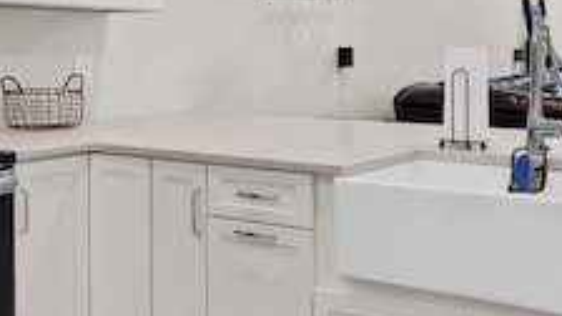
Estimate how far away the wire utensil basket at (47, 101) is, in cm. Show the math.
Endpoints: (2, 103), (85, 100)
Physical size: about 30.1 cm
Size in pixels = sqrt((85 - 2)^2 + (103 - 100)^2) = 83 px
Focal length: about 830 px
Depth = focal length * physical size / size in pixels = 830 * 30.1 / 83 = 301.0 cm
